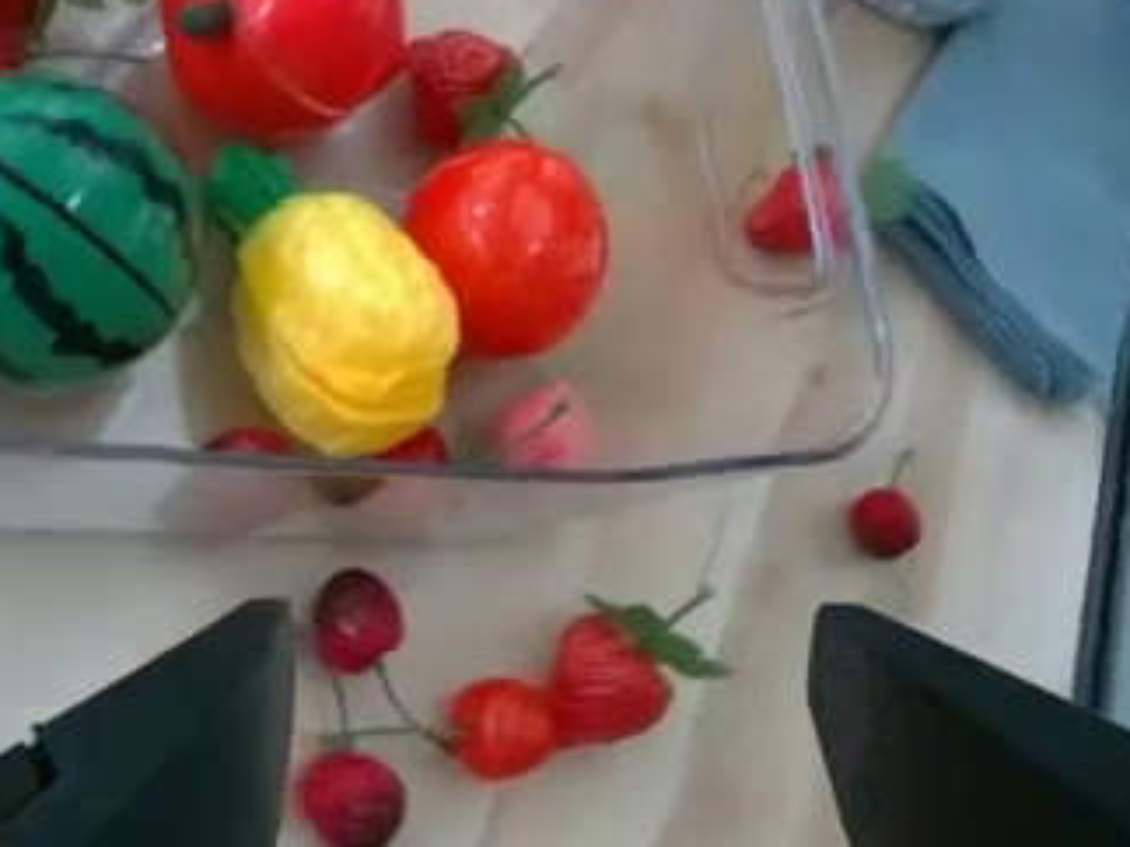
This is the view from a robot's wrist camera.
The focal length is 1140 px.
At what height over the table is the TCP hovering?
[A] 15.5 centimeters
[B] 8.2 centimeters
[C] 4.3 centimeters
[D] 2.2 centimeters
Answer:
A
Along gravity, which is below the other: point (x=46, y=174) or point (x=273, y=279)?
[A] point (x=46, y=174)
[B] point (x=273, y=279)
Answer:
B
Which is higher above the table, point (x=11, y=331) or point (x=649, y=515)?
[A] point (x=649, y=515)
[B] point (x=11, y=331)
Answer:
B
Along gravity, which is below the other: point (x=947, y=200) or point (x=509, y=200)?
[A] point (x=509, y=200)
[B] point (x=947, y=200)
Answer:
B
